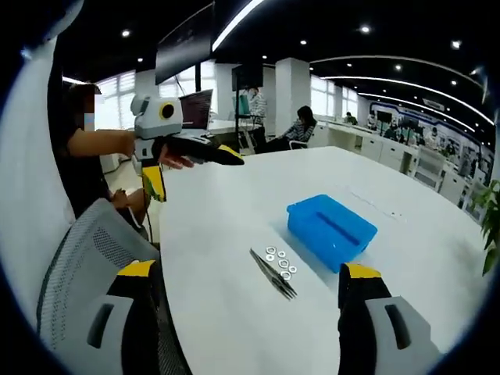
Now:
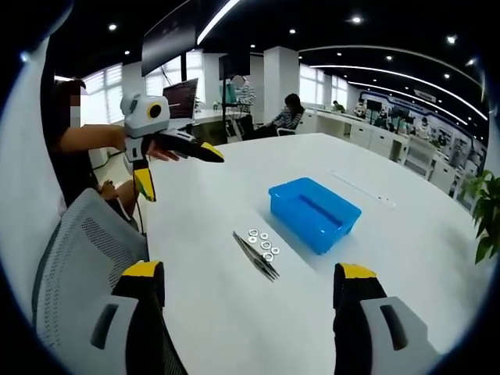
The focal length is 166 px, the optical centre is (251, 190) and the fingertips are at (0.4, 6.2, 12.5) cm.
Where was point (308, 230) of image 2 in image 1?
[325, 248]
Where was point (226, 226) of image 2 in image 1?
[242, 242]
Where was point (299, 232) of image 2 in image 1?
[316, 250]
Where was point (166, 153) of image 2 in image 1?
[180, 160]
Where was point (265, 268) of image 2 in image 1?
[282, 286]
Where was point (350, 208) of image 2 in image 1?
[366, 226]
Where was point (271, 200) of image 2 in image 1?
[289, 217]
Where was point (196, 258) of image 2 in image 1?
[211, 274]
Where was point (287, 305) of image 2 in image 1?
[302, 322]
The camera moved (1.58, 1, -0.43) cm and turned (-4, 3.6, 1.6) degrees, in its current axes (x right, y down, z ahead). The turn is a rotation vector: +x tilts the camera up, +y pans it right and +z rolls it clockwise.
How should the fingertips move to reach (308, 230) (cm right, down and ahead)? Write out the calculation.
In image 1: (325, 248)
Lens distortion: too large to triangulate
Depth ≈ 26.3 cm
Right of the camera ≈ 9.8 cm
Down from the camera ≈ 6.7 cm
From the fingertips = (right, down, depth) − fingertips = (9.8, 6.7, 26.3) − (0.4, 6.2, 12.5) = (9.4, 0.5, 13.8) cm
If I closed now, would that point be between the fingertips? no
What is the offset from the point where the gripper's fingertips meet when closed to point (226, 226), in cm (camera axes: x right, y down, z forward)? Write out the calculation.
In image 1: (242, 242)
Lens distortion: small
Without the rotation = (242, 242) rotated by (4, -3.6, -1.6) degrees = (233, 230)
Parallax in x = 233 − 226 = 7 px, too small to triangulate
Depth ≈ 32.1 cm
Right of the camera ≈ -4.9 cm
Down from the camera ≈ 7.1 cm
From the fingertips = (right, down, depth) − fingertips = (-4.9, 7.1, 32.1) − (0.4, 6.2, 12.5) = (-5.3, 0.9, 19.6) cm
If I closed now, would that point be between the fingertips? no
